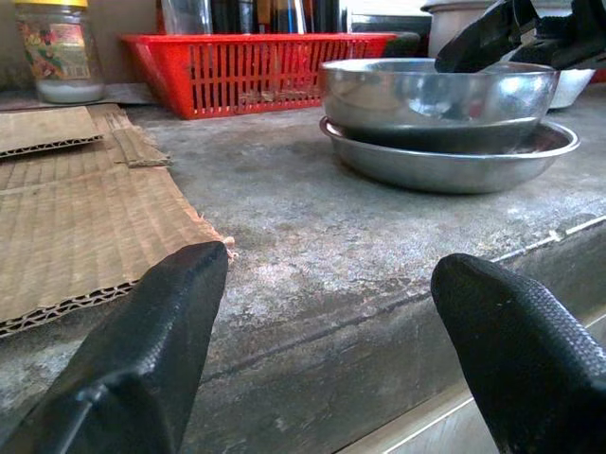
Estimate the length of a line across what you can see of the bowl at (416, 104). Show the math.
Physical span ~ 13.4 cm
Edge pixels: (322, 100), (547, 110)
Apparent span = sqrt((547 - 322)**2 + (110 - 100)**2) = 225 px
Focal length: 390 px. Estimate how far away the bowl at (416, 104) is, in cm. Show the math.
Distance = focal length * physical span / apparent span = 390 * 13.4 / 225 = 23.2 cm
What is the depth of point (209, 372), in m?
0.11
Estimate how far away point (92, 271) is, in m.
0.14
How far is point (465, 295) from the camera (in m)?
0.09
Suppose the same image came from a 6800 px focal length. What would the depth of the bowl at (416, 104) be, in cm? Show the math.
Distance = focal length * physical span / apparent span = 6800 * 13.4 / 225 = 405.0 cm
